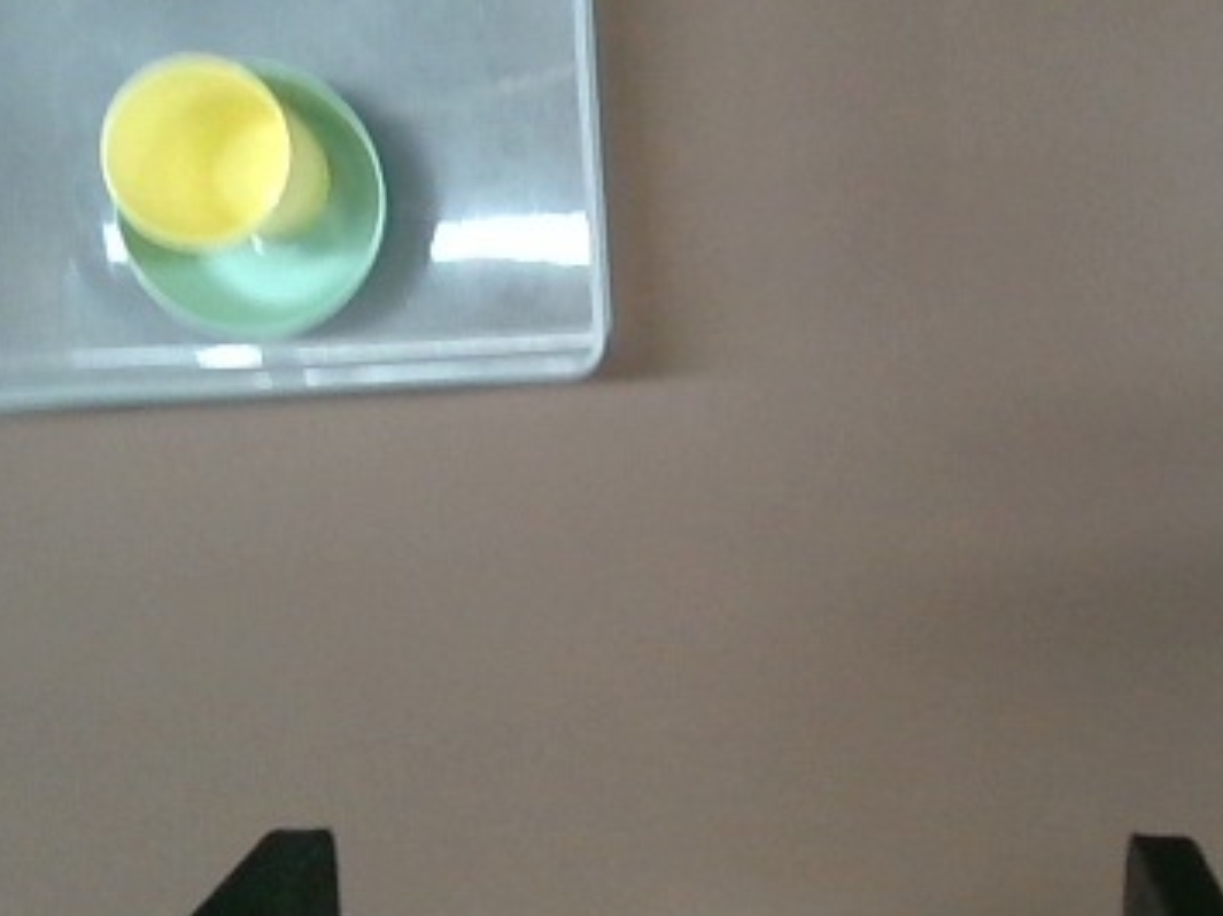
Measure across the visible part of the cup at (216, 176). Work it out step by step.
True span ≈ 7.9 cm
Edge pixels: (194, 56), (229, 246)
Span in the image = √((229 - 194)² + (246 - 56)²) = 193 px
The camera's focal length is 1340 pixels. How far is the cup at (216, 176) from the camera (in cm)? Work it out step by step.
Distance = focal length × true span / span in the image = 1340 × 7.9 / 193 = 54.8 cm
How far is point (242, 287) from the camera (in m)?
0.628
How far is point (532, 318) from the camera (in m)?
0.638
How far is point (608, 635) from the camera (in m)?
0.651
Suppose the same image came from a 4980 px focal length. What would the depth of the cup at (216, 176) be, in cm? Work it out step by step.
Distance = focal length × true span / span in the image = 4980 × 7.9 / 193 = 203.8 cm
